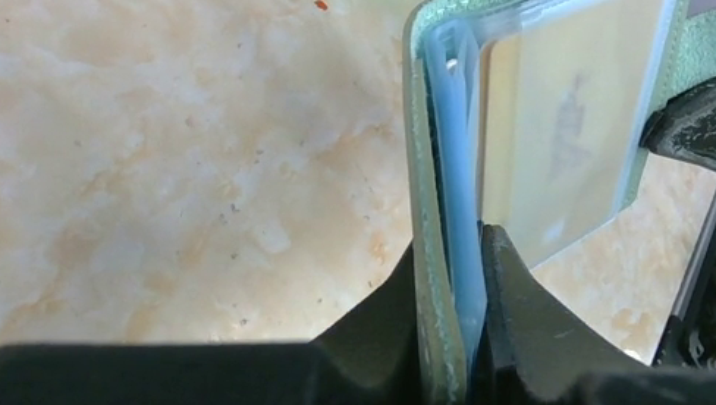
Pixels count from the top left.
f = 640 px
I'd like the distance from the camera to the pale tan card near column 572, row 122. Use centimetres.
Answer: 15.1 centimetres.
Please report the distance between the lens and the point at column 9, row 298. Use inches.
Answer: 8.7 inches.
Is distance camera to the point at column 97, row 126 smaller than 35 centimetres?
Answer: Yes.
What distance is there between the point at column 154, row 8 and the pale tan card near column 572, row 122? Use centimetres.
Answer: 19.0 centimetres.
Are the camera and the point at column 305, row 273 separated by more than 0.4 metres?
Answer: No.
